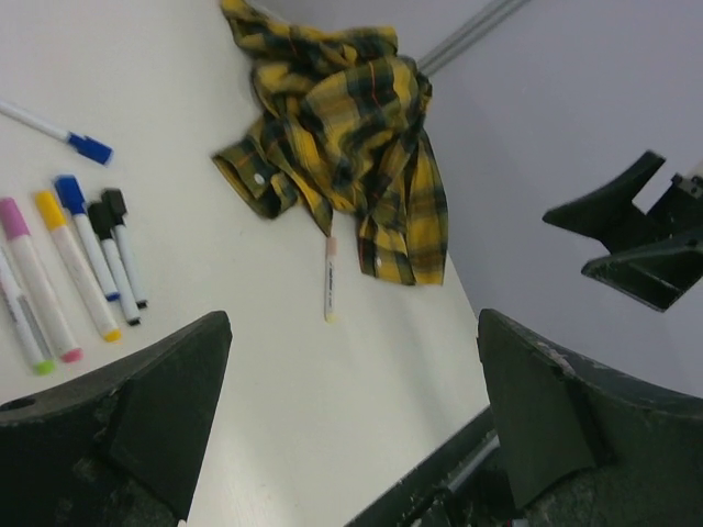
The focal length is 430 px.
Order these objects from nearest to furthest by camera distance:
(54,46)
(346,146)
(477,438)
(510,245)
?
1. (54,46)
2. (346,146)
3. (477,438)
4. (510,245)

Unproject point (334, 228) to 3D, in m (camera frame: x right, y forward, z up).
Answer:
(-0.033, 0.591, 0.047)

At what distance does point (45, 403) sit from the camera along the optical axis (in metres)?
0.073

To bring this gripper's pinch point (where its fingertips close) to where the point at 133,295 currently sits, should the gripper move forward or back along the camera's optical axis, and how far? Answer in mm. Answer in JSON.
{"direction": "forward", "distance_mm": 184}

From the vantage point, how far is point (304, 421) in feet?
1.367

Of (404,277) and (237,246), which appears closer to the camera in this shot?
(237,246)

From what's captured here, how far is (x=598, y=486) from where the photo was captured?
75mm

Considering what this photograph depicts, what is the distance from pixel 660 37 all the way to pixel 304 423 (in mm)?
818

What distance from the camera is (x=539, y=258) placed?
2.725 ft

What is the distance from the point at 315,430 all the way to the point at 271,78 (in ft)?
1.404

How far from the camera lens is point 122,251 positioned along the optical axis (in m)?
0.341

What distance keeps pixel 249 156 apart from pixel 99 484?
18.04 inches

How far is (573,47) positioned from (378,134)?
0.454 metres

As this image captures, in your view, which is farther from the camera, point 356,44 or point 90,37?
point 356,44

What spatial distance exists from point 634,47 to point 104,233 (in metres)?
0.850

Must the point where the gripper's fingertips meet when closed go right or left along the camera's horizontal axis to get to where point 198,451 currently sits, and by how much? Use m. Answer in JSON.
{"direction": "left", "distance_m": 0.042}

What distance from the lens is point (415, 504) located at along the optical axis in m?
0.496

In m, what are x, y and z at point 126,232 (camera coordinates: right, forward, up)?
(-0.190, 0.350, 0.025)

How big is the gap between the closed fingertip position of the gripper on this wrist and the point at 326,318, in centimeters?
35.7

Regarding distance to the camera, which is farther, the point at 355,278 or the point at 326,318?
the point at 355,278

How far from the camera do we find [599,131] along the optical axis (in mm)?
761

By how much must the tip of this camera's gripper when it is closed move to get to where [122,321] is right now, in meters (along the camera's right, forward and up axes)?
(-0.177, 0.175, -0.025)

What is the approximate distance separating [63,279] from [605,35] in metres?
0.889

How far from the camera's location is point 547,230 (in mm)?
819

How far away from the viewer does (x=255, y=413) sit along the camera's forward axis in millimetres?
379

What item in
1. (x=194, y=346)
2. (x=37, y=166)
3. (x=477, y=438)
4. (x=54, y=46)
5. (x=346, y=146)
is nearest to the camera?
(x=194, y=346)

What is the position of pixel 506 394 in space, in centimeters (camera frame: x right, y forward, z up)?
(4.1, 11.8, -3.7)
